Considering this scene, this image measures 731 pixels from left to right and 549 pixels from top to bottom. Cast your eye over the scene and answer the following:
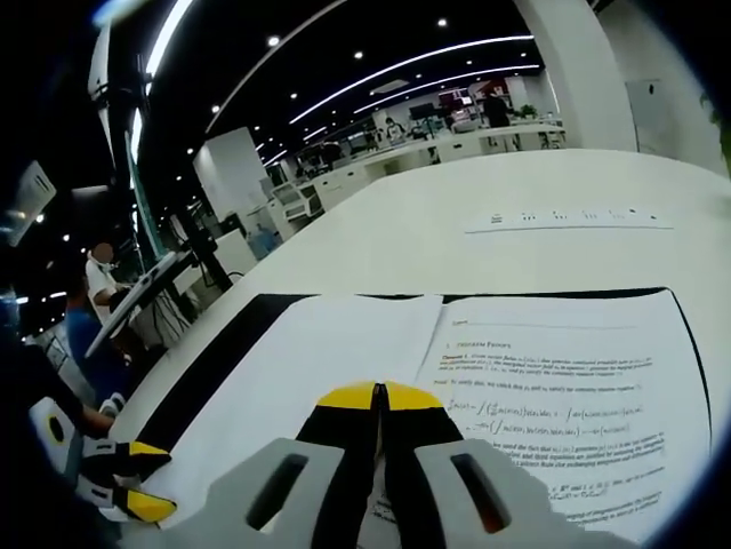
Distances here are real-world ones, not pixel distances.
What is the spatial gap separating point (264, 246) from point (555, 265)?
3.754m

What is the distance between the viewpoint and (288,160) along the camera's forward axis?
4935mm

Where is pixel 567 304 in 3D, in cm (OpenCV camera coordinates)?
(12.5, 1.6, 12.1)

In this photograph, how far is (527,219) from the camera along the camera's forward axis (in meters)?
0.249

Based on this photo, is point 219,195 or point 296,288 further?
point 219,195

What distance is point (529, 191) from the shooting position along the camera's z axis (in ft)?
1.049

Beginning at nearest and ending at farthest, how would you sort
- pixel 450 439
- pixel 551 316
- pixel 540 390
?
pixel 450 439 → pixel 540 390 → pixel 551 316

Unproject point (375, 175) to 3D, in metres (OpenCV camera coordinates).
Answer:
(0.000, -1.115, 2.404)

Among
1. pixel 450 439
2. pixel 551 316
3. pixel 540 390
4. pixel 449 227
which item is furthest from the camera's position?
pixel 449 227

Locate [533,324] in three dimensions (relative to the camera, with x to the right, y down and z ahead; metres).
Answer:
(0.097, 0.027, 0.123)

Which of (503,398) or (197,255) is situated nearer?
(503,398)

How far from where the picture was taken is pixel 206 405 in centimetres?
17.0

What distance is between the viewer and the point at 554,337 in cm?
10.8

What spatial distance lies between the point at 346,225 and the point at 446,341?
0.387 m

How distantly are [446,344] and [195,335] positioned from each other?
39.9cm

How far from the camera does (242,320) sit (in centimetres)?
29.6

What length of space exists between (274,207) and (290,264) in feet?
10.397

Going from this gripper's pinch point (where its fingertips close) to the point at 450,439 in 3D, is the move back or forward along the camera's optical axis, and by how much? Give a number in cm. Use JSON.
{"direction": "back", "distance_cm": 6.2}

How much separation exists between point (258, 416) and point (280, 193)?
3.323 metres

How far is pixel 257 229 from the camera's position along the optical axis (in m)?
3.764

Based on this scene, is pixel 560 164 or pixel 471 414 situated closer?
pixel 471 414

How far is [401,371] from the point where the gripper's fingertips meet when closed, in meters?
0.018

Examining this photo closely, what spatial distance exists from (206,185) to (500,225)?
5241 mm

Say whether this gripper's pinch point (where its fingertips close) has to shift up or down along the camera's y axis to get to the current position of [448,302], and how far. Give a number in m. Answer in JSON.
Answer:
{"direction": "up", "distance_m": 0.045}

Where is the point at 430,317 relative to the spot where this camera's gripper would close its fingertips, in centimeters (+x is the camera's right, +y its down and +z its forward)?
(3.5, -3.5, 4.2)

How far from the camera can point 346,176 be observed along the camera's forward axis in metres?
2.388

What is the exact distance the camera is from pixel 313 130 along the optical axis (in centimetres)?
488.3
